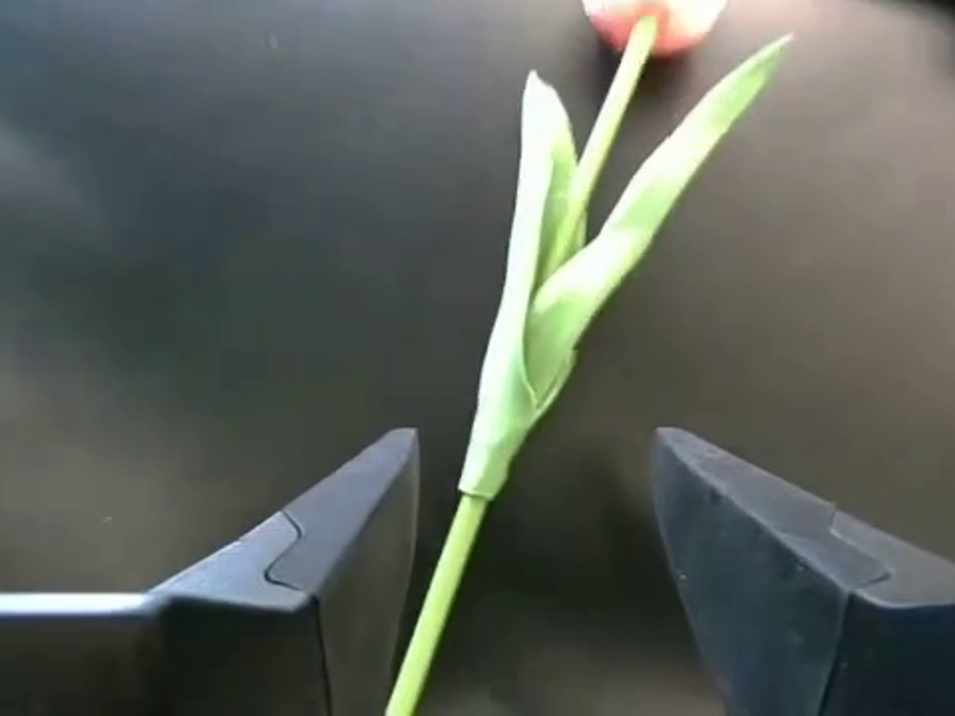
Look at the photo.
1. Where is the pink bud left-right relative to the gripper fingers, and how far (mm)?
right: 33
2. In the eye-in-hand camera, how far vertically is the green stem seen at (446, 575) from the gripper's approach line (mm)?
down: 29
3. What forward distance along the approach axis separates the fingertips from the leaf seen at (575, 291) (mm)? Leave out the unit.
29
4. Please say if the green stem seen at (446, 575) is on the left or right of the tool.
left
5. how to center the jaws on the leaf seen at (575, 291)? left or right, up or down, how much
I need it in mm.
right: 7, then up: 22
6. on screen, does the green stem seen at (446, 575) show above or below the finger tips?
below
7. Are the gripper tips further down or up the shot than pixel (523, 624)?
up
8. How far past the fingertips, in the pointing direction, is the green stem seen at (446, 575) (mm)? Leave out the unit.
7
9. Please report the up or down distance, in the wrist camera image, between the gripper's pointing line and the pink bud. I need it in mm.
up: 72
